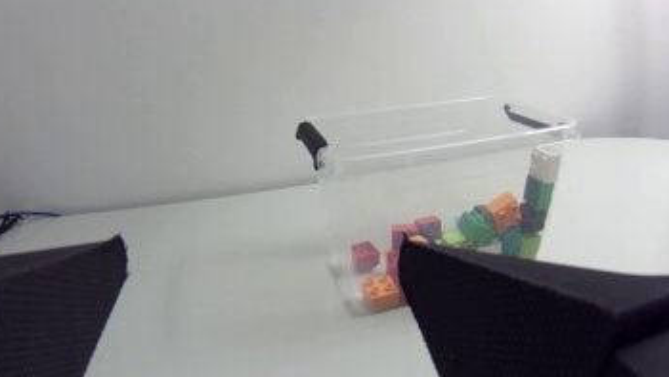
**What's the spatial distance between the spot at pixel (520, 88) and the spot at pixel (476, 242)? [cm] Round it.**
60 cm.

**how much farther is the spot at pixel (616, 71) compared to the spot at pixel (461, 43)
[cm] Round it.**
15 cm.

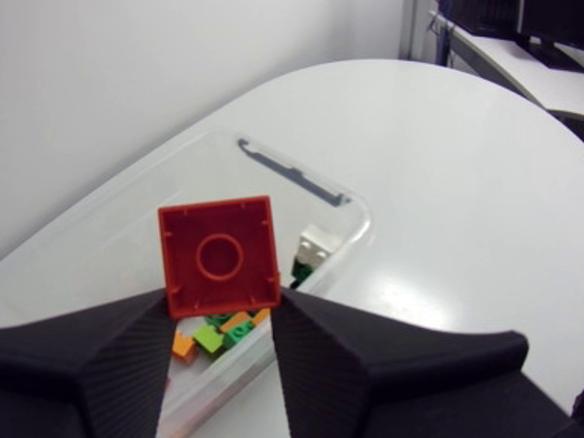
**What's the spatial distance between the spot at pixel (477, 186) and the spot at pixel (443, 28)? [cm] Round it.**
97 cm.

